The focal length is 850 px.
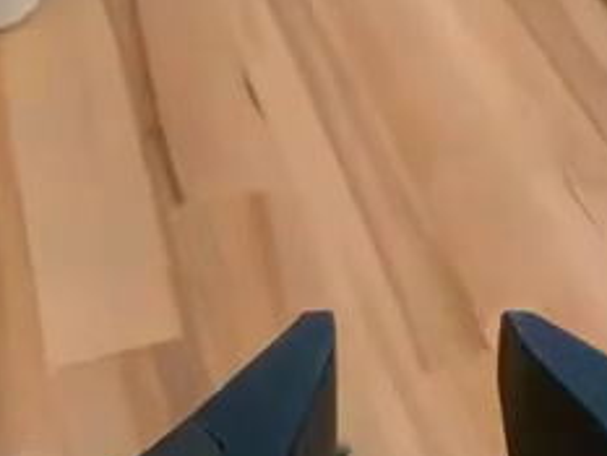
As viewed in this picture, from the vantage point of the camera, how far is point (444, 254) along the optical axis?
0.994ft

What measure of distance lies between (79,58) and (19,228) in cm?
8.4

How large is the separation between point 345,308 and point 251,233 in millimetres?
43

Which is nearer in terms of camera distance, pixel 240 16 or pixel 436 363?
pixel 436 363

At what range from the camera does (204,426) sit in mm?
74

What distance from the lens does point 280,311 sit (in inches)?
11.08

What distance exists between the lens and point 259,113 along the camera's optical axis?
0.333 meters

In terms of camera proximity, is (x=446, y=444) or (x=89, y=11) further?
(x=89, y=11)

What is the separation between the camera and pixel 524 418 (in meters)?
0.094

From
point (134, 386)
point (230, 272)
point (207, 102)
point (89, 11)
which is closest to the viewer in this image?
point (134, 386)

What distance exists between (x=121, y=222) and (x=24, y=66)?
8.5 cm

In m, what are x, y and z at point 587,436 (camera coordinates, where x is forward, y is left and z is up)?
(0.077, -0.026, -0.019)

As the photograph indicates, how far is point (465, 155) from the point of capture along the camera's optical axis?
333 mm

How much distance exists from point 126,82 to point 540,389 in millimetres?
273

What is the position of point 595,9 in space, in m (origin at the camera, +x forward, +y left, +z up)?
(0.401, -0.143, 0.107)

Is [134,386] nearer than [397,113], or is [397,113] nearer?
[134,386]

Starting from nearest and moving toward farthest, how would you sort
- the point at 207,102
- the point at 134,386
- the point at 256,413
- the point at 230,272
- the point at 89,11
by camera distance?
the point at 256,413
the point at 134,386
the point at 230,272
the point at 207,102
the point at 89,11

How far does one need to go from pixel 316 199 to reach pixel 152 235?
0.061 metres

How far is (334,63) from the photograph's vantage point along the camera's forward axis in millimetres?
355

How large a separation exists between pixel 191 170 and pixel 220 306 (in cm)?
5.8

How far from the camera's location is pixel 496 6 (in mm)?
393

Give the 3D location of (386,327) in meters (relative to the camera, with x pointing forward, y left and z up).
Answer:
(0.283, -0.028, -0.033)

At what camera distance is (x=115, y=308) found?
27.5 centimetres
